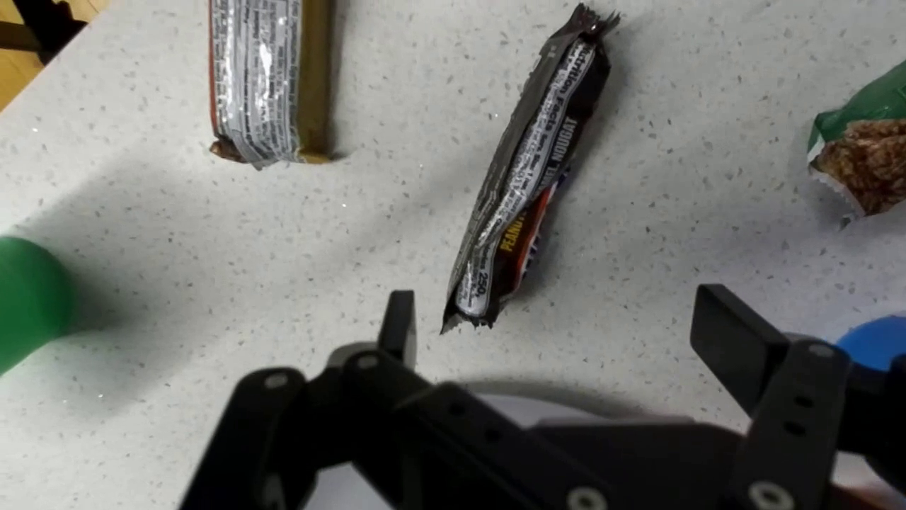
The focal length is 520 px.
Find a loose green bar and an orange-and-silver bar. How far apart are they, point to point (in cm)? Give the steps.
Loose green bar: pixel (875, 141), depth ≈ 18.8 cm
Orange-and-silver bar: pixel (262, 78), depth ≈ 19.8 cm
Difference in the image plane ≈ 22.7 cm
Depth difference = 19.8 − 18.8 = 1.0 cm
Total distance = √(difference in the image plane² + depth difference²) = √(22.7² + 1.0²) = 22.7 cm
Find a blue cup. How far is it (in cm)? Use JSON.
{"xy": [878, 341], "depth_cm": 21.8}
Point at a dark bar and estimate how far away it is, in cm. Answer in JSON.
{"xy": [524, 178], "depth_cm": 19.8}
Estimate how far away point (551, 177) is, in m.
0.202
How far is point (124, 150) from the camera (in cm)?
23.8
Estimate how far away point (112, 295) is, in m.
0.260
